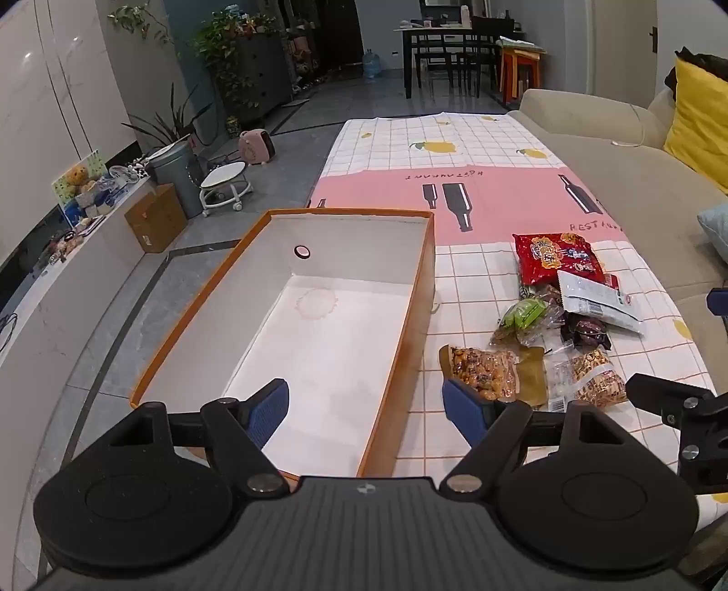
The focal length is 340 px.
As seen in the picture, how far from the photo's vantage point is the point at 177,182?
1466 mm

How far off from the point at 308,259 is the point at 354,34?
215.89 inches

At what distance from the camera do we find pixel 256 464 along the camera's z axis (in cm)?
6.4

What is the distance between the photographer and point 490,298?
41.5cm

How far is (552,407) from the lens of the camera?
26.9 centimetres

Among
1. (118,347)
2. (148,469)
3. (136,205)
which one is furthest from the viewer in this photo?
(136,205)

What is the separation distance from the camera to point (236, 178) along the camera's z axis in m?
1.578

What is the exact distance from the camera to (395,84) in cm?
349.4

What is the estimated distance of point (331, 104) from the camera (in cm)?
302.5

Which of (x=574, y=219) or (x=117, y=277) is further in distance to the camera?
(x=117, y=277)

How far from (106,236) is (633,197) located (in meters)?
1.884

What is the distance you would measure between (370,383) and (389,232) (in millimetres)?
173

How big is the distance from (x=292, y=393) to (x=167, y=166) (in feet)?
5.284

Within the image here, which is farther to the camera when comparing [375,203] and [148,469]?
[375,203]

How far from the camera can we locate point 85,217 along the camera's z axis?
1.169 metres

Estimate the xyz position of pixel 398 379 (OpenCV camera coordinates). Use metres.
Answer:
(0.024, 0.055, 0.248)

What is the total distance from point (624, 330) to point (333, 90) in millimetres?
4416

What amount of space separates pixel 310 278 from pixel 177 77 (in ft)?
8.298

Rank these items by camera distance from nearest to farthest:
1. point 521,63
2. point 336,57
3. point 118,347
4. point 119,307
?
point 118,347, point 119,307, point 521,63, point 336,57

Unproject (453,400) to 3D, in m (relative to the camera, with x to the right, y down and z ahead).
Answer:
(0.032, 0.035, 0.119)

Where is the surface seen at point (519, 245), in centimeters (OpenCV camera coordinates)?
(20.7, -8.0, 42.0)

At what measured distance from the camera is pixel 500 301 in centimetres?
40.8
